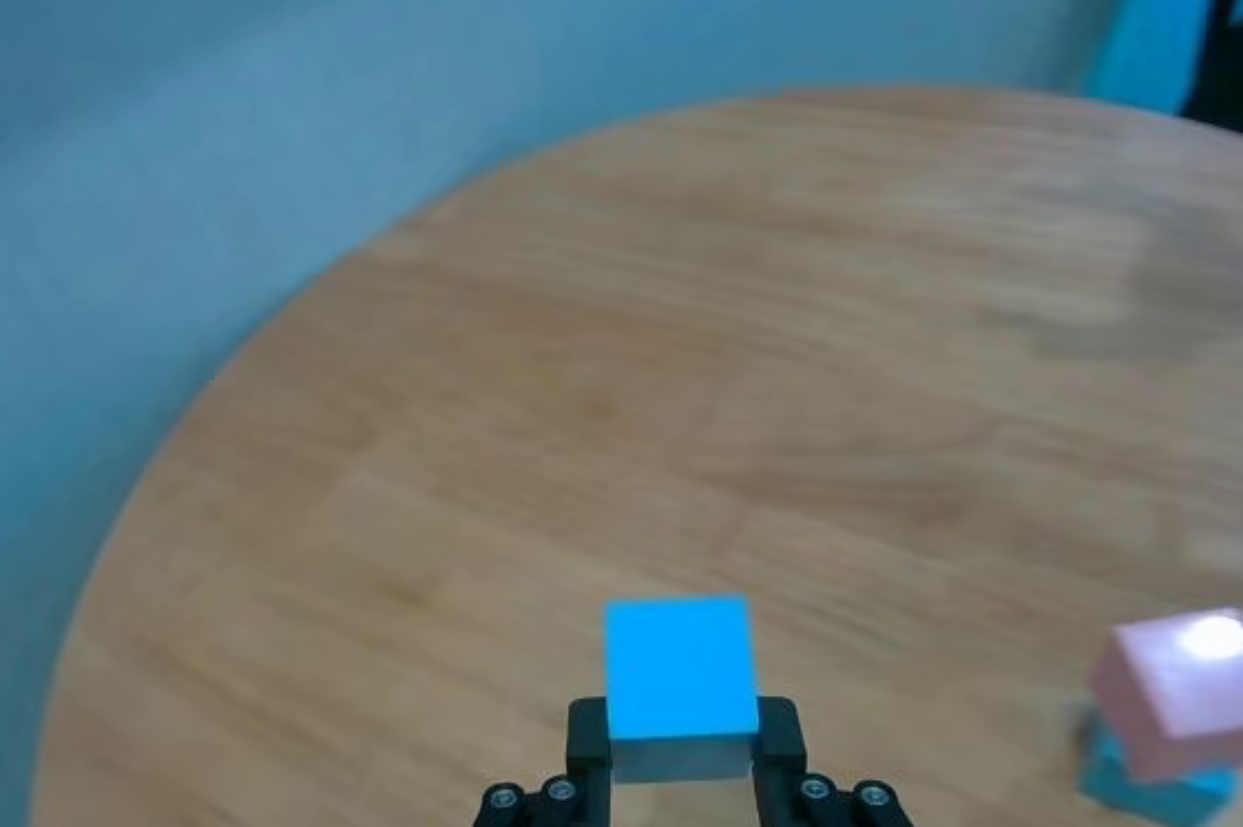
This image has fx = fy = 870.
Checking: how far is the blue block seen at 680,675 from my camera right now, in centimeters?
In camera coordinates, the blue block seen at 680,675 has a depth of 16.7 cm.
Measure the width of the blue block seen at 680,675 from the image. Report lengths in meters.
A grasp on the blue block seen at 680,675 requires a jaw opening of about 0.028 m.
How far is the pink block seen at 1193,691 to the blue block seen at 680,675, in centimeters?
A string stretched from the pink block seen at 1193,691 to the blue block seen at 680,675 would measure 12.5 cm.
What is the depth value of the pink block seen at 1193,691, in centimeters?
In this image, the depth of the pink block seen at 1193,691 is roughly 19.9 cm.
